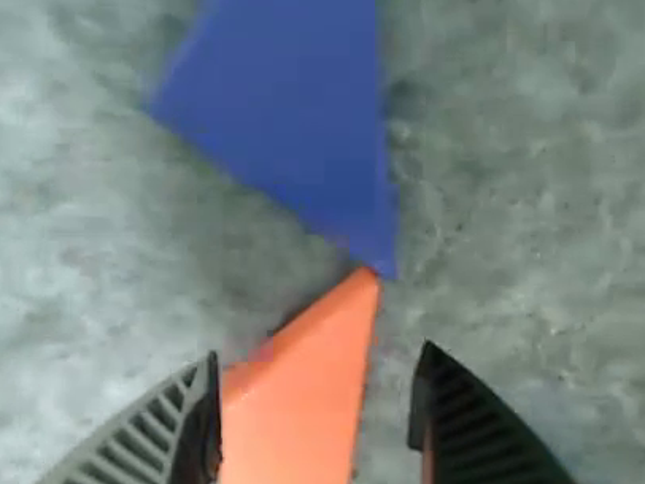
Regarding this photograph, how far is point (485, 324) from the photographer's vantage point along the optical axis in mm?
131

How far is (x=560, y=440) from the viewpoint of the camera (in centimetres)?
14.4

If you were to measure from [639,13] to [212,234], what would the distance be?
73mm

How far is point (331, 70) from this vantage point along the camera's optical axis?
0.102 m

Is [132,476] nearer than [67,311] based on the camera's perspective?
Yes

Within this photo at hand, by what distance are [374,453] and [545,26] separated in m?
0.084

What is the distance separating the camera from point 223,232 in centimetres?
12.0

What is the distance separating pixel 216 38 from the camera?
3.91 inches

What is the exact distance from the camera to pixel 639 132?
11.8cm

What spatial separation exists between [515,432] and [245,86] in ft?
0.208

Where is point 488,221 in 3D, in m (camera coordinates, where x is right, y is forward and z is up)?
(0.028, 0.123, 0.003)

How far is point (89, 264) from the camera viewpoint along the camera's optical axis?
4.74 inches

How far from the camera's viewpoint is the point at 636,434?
0.144 m

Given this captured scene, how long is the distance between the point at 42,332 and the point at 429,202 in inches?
2.81

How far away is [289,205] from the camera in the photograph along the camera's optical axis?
0.110 meters

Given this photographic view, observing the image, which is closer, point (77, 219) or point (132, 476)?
point (132, 476)

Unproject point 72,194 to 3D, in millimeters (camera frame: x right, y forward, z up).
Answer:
(-40, 115, 8)

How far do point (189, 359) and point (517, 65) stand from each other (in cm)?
7.4

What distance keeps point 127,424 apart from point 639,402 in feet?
0.321

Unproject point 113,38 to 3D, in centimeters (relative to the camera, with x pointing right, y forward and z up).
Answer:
(-3.0, 10.6, 2.9)
